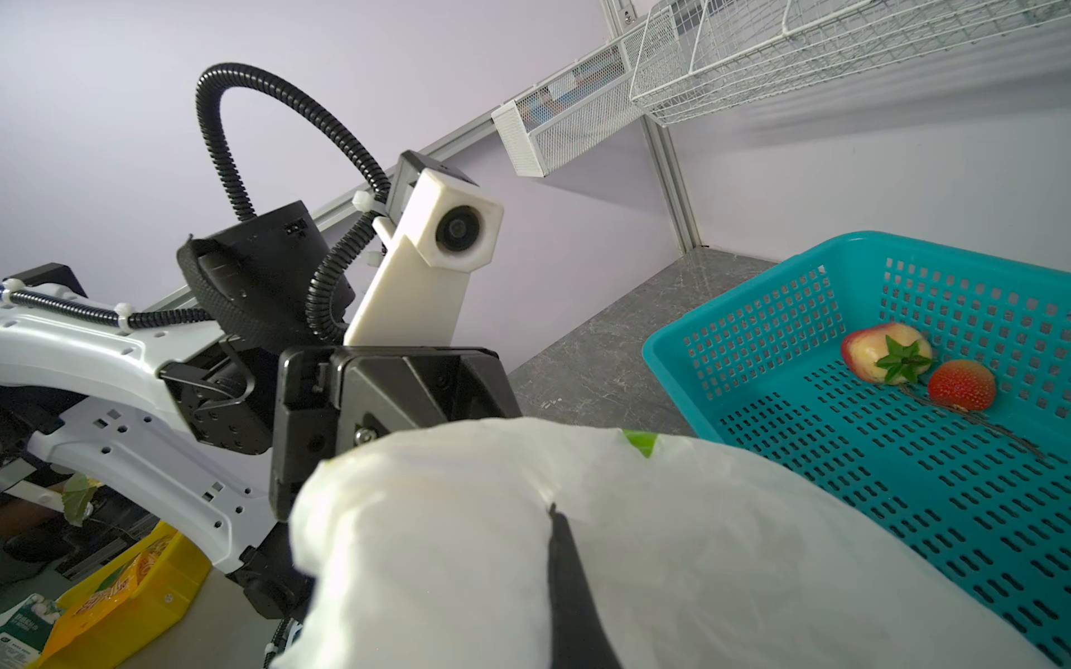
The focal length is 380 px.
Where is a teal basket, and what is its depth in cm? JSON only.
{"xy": [753, 347], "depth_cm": 42.5}
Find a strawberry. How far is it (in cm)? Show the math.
Position in the image: (963, 385)
Edge pixels: (958, 407), (967, 360)
Apparent size = sqrt((967 - 958)^2 + (407 - 360)^2) = 48 px
True size: about 3.7 cm
Distance = focal length * true size / apparent size = 380 * 3.7 / 48 = 29.3 cm
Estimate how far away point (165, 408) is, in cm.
23.9
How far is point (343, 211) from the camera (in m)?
0.60
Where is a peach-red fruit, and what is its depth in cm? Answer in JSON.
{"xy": [883, 358], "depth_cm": 33.8}
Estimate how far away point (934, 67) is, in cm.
35.5
